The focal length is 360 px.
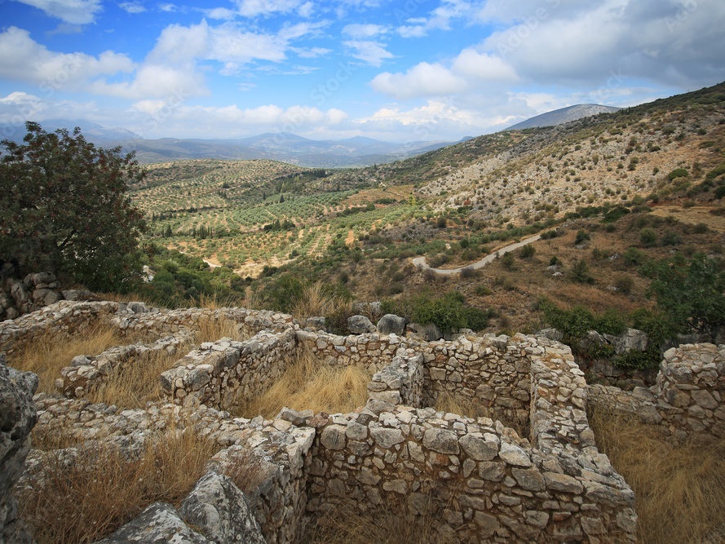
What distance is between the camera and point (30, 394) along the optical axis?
244 centimetres

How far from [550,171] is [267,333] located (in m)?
42.6

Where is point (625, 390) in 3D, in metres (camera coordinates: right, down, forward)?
(5.28, 2.38, 7.28)

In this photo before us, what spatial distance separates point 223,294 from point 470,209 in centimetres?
3166

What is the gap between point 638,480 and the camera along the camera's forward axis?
457 centimetres

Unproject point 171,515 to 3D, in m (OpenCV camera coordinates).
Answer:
(-1.28, 1.63, 2.36)

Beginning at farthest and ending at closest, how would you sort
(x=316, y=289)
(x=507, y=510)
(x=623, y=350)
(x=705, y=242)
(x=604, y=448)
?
(x=705, y=242) > (x=316, y=289) > (x=623, y=350) > (x=604, y=448) > (x=507, y=510)

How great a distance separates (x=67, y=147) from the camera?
1131cm

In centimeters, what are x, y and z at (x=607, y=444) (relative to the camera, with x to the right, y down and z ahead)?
(355, 249, 523)

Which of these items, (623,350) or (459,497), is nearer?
(459,497)

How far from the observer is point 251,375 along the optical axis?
6.30 m

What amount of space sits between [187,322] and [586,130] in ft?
191

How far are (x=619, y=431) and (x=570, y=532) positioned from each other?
2.69 m

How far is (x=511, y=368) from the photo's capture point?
6502 millimetres

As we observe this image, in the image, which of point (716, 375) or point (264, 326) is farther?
point (264, 326)

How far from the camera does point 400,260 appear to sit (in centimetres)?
2436

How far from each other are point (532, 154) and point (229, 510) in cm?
5877

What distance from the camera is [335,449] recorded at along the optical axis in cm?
420

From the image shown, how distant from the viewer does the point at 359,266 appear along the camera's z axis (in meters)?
25.1

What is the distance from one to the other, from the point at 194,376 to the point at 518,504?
443 centimetres

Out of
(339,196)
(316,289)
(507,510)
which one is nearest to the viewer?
(507,510)

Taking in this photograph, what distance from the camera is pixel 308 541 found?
154 inches
